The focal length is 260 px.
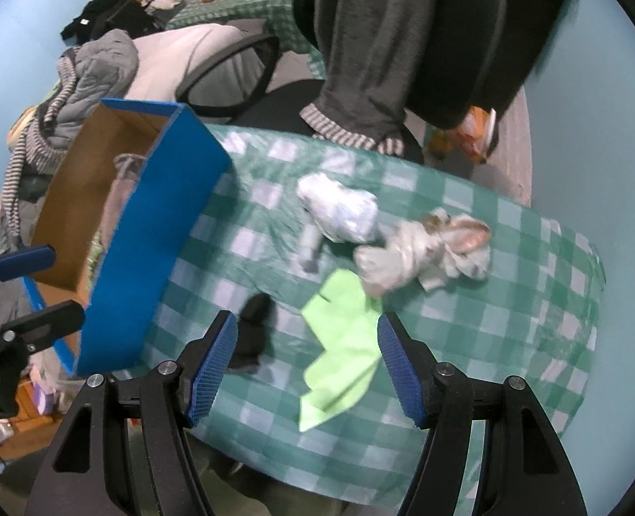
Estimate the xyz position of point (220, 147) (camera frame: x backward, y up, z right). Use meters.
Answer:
(-0.271, 0.126, -0.111)

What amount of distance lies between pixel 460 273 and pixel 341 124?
433mm

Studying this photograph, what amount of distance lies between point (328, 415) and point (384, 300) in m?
0.129

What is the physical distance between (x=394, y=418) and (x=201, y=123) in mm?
356

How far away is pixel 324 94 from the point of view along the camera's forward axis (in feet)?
1.757

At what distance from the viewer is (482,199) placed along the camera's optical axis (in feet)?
0.824

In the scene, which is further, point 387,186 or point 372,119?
point 372,119

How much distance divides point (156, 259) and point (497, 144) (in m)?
1.124

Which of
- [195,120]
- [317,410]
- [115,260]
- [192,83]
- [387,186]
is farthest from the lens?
[192,83]

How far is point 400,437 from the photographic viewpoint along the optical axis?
0.719 feet

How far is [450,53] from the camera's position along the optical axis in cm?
28.1

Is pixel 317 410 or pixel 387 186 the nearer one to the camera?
pixel 317 410

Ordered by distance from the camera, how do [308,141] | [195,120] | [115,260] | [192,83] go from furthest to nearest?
1. [192,83]
2. [308,141]
3. [195,120]
4. [115,260]

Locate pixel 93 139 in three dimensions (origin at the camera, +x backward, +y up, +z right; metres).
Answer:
(-0.261, 0.177, -0.338)

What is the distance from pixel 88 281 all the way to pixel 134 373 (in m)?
0.158

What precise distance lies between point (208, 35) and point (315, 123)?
0.816m

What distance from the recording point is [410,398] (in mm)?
74

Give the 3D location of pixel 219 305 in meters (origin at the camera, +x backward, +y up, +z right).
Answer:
(-0.270, -0.052, -0.106)

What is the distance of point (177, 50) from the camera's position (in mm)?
747

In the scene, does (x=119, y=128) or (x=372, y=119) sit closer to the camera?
(x=119, y=128)

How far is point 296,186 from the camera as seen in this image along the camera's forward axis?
28.2 centimetres

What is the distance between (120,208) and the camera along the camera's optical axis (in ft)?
0.860

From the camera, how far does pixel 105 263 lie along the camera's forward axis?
0.585 feet
